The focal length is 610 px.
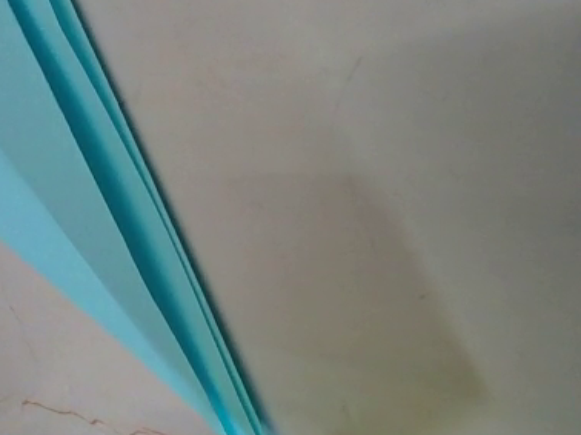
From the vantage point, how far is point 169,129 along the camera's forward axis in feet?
0.27

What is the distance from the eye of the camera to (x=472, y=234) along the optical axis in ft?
0.21

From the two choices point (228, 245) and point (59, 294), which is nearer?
point (228, 245)

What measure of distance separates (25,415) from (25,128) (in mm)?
99

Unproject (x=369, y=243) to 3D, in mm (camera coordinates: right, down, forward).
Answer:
(9, 3, 71)

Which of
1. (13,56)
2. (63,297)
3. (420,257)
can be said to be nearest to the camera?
(420,257)

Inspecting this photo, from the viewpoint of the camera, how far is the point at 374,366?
79 mm

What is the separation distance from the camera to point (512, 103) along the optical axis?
0.06 metres

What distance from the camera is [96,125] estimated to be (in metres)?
0.09

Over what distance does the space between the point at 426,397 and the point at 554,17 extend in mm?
45

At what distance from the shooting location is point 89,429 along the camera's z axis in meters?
0.14

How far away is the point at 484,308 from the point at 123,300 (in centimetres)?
6.3

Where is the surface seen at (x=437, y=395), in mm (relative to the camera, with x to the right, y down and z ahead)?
(18, 22, 75)

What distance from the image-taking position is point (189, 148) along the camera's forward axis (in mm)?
80

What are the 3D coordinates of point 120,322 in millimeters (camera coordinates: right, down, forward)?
(-31, 19, 108)

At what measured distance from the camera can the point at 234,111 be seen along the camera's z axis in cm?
7.4

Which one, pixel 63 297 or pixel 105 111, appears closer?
pixel 105 111

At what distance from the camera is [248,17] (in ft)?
0.22

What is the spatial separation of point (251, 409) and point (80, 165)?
48 millimetres

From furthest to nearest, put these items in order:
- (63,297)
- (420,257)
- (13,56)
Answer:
(63,297), (13,56), (420,257)

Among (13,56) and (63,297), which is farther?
(63,297)

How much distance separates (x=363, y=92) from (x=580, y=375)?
0.04m
